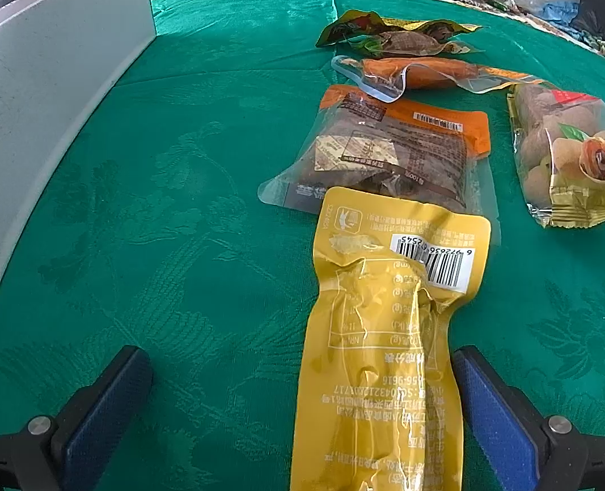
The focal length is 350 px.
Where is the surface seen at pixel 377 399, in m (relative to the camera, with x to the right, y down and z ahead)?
(0.021, 0.043, 0.089)

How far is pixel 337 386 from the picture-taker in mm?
94

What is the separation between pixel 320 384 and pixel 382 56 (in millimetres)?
235

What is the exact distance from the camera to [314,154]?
0.492ft

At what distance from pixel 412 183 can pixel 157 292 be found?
0.113 m

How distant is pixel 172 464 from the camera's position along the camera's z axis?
89 millimetres

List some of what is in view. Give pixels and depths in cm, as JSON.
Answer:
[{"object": "orange sausage pack", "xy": [412, 73], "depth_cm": 19.8}, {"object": "long yellow snack pouch", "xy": [384, 370], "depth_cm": 9.3}, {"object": "green-and-yellow pack", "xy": [384, 33], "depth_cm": 23.0}]

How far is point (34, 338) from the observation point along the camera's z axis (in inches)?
4.35

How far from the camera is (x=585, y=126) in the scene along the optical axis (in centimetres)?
12.2

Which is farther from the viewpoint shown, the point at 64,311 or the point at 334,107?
the point at 334,107

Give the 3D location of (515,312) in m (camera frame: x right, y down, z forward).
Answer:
(0.086, 0.027, 0.120)

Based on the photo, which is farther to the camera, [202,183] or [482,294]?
[202,183]

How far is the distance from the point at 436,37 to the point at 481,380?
29.2 centimetres

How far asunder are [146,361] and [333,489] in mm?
71

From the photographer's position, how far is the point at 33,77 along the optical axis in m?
0.141

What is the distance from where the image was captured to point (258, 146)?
178mm

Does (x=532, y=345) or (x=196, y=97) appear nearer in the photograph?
(x=532, y=345)

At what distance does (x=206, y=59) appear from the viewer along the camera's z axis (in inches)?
9.93
